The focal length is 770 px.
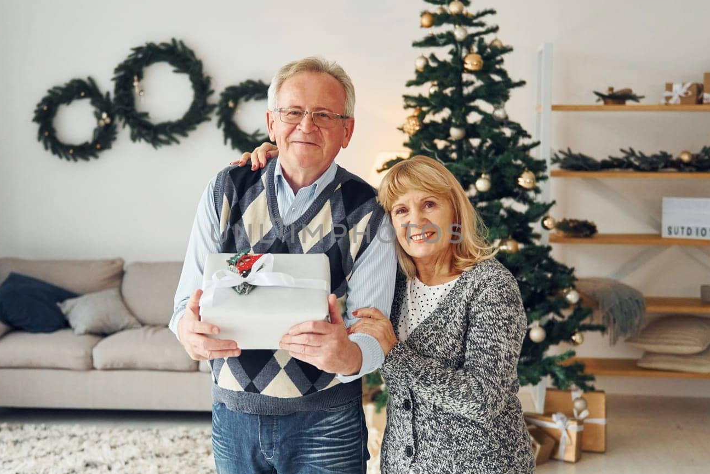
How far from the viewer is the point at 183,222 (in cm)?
480

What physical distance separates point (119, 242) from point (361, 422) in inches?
141

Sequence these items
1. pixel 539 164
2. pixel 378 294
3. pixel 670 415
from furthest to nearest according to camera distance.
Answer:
1. pixel 670 415
2. pixel 539 164
3. pixel 378 294

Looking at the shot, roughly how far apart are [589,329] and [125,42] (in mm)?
3173

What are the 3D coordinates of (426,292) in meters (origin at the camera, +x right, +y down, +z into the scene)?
(0.15, 0.12, 1.61)

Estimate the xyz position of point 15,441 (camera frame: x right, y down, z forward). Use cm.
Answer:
(-165, 99, 370)

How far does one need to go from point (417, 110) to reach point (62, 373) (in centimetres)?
227

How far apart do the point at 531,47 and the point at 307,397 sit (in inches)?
140

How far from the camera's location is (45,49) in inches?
185

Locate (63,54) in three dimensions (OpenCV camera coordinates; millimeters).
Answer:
(-1799, -1127, 4707)

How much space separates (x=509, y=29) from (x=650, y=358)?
2037 mm

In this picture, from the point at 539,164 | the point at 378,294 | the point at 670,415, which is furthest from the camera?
the point at 670,415

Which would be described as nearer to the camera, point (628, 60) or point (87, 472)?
point (87, 472)

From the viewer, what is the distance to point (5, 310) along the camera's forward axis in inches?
162

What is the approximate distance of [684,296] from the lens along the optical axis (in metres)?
4.58

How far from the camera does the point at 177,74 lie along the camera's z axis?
4696 millimetres

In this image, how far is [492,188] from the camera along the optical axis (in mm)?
3312

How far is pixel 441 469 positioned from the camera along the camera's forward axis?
156cm

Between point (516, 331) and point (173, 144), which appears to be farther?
point (173, 144)

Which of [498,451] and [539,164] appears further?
[539,164]

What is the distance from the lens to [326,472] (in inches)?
58.7

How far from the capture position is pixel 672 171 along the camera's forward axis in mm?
4252

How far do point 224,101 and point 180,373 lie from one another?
5.52 ft
